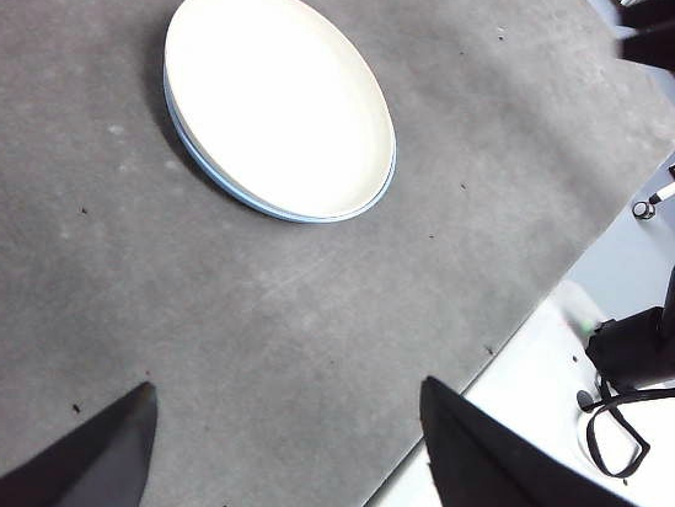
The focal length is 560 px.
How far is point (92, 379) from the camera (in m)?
0.314
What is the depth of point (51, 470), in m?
0.085
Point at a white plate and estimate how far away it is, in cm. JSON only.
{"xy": [277, 103], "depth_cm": 46.3}
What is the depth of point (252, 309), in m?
0.378
